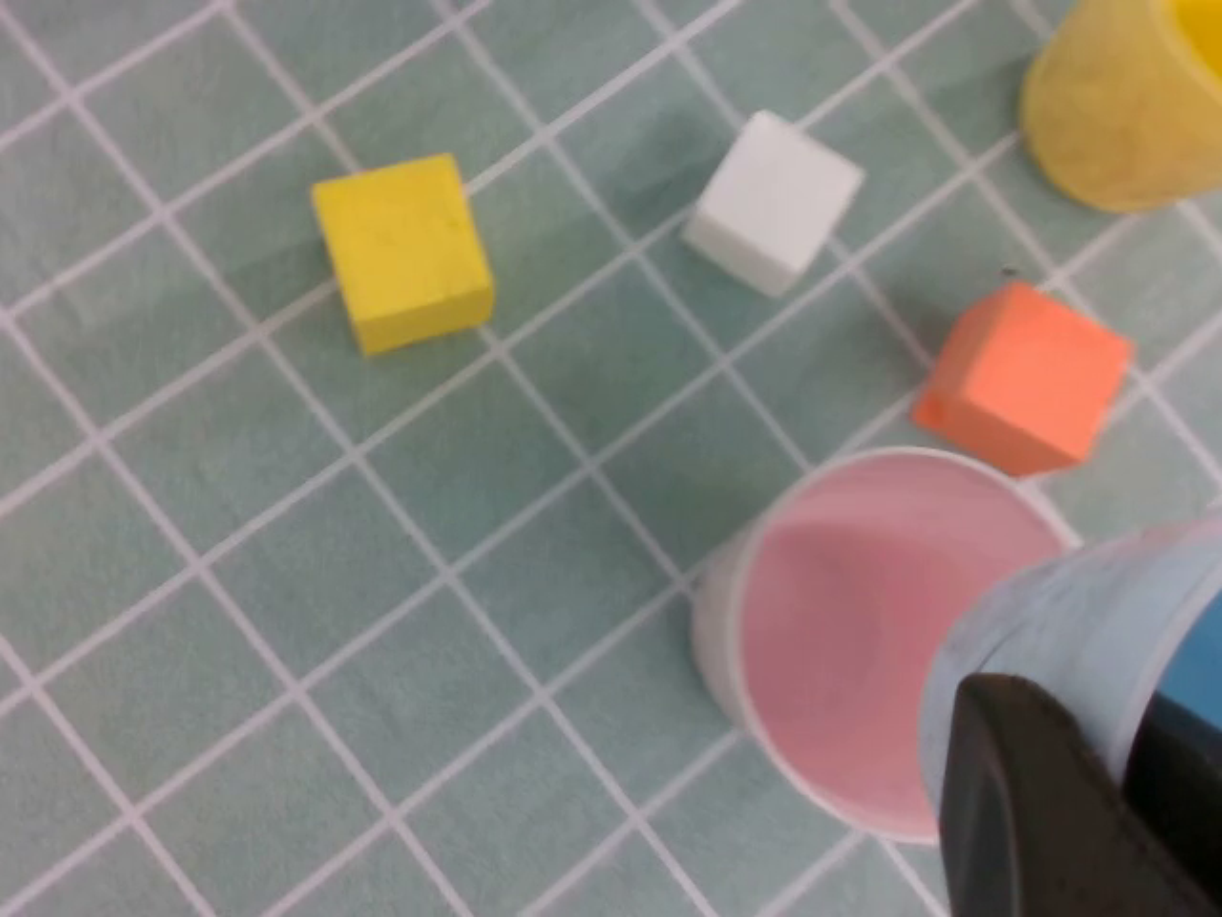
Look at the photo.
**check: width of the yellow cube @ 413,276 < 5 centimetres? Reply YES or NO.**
YES.

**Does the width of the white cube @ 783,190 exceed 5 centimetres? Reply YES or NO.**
NO.

